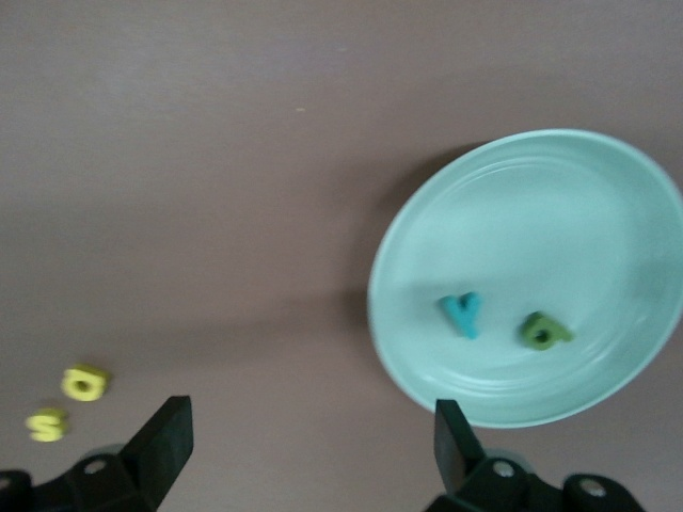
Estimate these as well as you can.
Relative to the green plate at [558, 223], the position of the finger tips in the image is lower.
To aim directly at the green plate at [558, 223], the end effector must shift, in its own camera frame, up.
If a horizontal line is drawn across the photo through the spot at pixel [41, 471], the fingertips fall above it.
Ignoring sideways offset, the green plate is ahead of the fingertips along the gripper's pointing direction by 10.4 cm.
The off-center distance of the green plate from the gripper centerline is 14.8 cm to the right.
